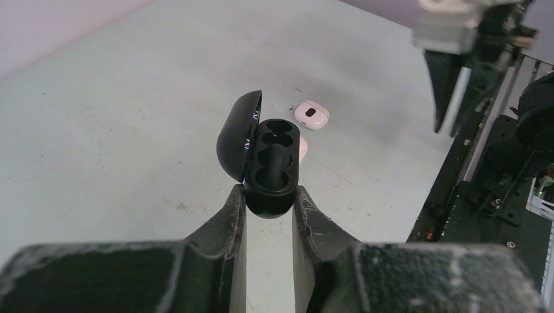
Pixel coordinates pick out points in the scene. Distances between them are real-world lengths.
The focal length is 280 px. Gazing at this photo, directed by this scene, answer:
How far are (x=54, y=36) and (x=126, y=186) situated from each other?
1.241 ft

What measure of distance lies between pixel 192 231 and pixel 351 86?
0.369 m

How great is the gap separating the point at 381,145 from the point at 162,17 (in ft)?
1.787

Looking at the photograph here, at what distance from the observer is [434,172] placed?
422 millimetres

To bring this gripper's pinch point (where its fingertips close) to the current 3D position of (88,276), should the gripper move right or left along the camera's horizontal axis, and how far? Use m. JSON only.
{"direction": "left", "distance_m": 0.020}

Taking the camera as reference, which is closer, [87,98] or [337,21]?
[87,98]

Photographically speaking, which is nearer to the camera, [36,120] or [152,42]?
[36,120]

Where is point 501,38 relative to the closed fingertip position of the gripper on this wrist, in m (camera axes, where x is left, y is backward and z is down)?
(-0.182, -0.075, -0.113)

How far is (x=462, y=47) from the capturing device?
204 millimetres

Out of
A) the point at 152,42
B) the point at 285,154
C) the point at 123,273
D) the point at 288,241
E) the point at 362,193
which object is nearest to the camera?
the point at 123,273

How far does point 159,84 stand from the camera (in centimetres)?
50.7

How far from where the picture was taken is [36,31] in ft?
1.676

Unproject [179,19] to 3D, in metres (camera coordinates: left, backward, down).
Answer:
(0.220, -0.620, -0.308)

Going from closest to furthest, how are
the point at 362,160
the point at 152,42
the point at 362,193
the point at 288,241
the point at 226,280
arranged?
the point at 226,280 < the point at 288,241 < the point at 362,193 < the point at 362,160 < the point at 152,42

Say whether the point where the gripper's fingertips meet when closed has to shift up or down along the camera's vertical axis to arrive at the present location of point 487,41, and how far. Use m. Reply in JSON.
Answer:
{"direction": "up", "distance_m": 0.112}

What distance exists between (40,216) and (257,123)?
386 mm

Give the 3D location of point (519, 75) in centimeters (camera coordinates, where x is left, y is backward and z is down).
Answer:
(-47.4, -54.8, -16.1)

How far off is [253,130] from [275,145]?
0.043 feet

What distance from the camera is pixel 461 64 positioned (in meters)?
0.276

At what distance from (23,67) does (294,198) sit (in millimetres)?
651

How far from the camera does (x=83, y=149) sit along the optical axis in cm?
42.5

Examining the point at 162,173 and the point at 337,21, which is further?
the point at 337,21

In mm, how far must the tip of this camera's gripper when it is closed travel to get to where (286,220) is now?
236

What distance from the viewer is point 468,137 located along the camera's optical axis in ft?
1.541

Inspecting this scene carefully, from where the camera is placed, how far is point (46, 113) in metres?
0.461

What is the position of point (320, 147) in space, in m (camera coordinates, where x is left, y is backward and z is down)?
(-0.065, -0.441, -0.016)

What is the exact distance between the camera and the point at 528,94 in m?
0.351
